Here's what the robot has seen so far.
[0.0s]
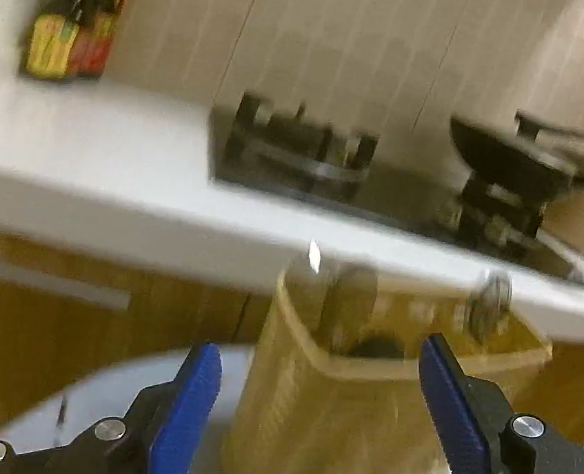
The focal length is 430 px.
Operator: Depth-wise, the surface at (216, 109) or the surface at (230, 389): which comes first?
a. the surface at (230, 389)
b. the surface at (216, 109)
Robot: a. the surface at (230, 389)
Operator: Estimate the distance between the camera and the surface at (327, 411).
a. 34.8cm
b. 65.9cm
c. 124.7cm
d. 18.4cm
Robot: d. 18.4cm
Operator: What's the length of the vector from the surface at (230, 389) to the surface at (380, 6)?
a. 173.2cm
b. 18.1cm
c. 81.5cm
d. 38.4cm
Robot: c. 81.5cm
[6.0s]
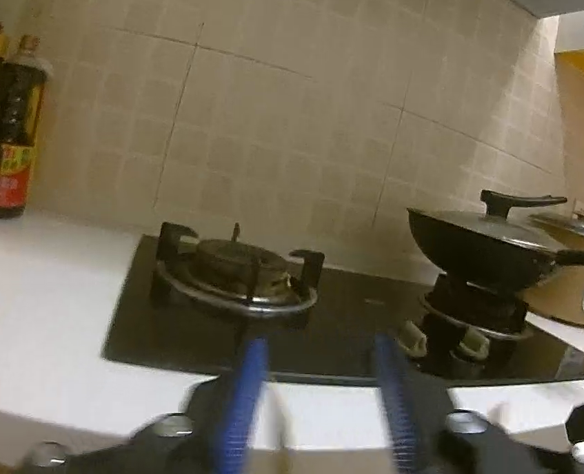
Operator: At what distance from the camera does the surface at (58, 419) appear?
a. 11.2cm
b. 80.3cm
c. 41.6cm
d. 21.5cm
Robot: d. 21.5cm
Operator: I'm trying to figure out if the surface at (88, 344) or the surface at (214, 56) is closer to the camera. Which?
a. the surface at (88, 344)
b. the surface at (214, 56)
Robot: a. the surface at (88, 344)
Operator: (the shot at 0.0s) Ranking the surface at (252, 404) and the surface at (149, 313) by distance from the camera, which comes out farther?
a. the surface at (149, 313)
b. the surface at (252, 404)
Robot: a. the surface at (149, 313)
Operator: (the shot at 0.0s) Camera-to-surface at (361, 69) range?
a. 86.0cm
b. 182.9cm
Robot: a. 86.0cm
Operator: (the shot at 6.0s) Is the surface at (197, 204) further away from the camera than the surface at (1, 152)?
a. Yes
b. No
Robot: a. Yes
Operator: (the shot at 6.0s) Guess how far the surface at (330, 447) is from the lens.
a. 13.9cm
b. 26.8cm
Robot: b. 26.8cm
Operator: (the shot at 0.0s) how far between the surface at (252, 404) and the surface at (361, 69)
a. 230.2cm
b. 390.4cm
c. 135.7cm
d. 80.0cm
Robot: d. 80.0cm
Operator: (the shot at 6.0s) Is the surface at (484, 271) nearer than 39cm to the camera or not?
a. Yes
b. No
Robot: b. No
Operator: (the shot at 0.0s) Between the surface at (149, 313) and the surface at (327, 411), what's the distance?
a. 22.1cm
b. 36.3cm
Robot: a. 22.1cm
